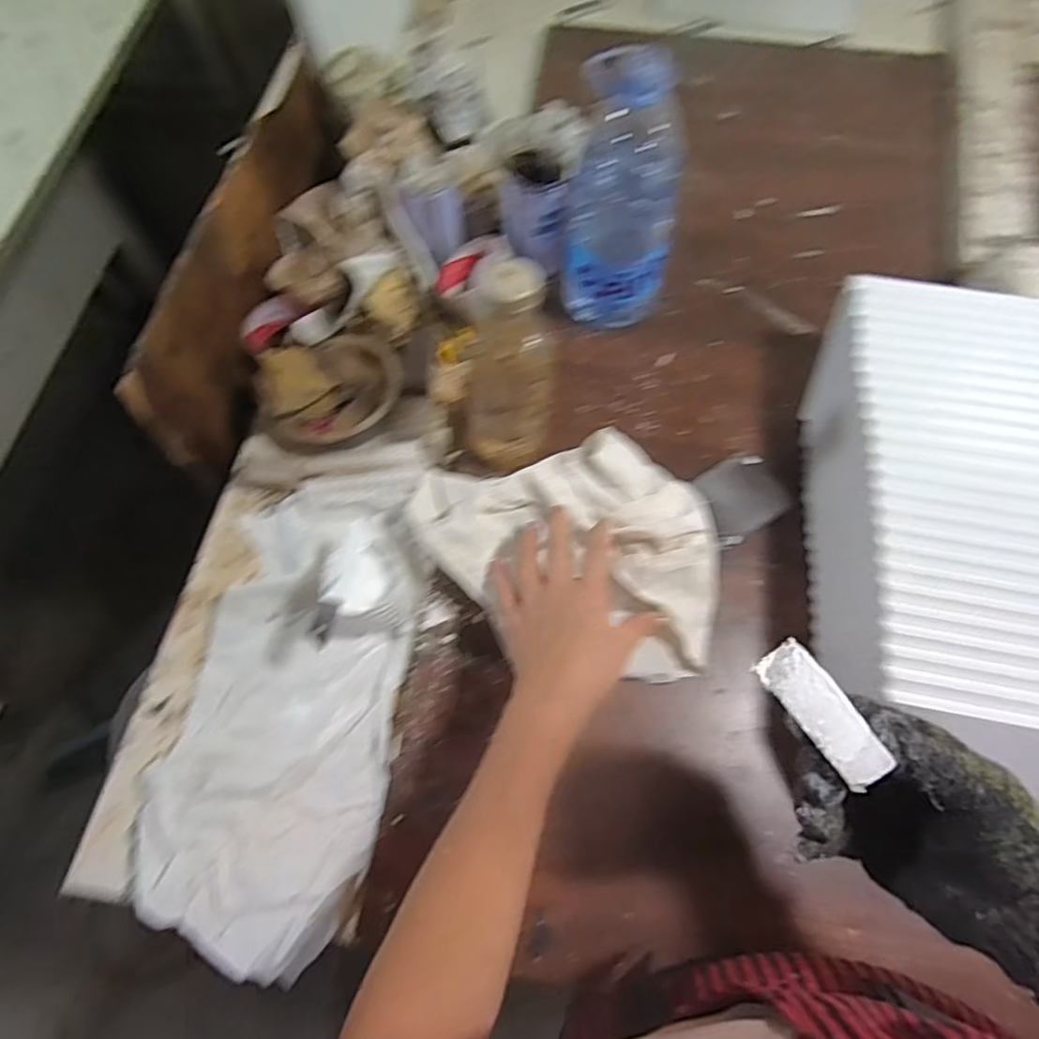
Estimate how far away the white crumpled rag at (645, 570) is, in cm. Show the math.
Opposite edges: (419, 480), (715, 619)
True size ≈ 29.1 cm
Apparent size = √((715 − 419)² + (619 − 480)²) = 327 px
Focal length ≈ 590 px
Depth = focal length × true size / apparent size = 590 × 29.1 / 327 = 52.5 cm
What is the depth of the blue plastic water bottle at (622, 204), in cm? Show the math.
Opposite edges: (641, 44), (608, 329)
True size ≈ 27.4 cm
Apparent size = √((641 − 608)² + (329 − 44)²) = 287 px
Depth = focal length × true size / apparent size = 590 × 27.4 / 287 = 56.3 cm
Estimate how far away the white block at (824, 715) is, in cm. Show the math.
Opposite edges: (771, 651), (879, 780)
True size ≈ 8.5 cm
Apparent size = √((879 − 771)² + (780 − 651)²) = 168 px
Depth = focal length × true size / apparent size = 590 × 8.5 / 168 = 29.9 cm
